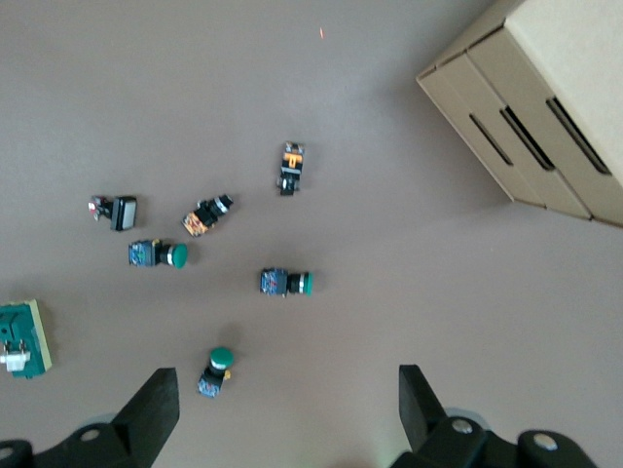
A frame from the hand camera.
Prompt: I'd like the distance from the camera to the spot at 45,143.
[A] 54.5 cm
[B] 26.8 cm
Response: A

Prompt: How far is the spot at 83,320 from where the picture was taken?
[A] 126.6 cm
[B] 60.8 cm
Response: B

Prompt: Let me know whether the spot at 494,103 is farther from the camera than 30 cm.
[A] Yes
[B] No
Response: A

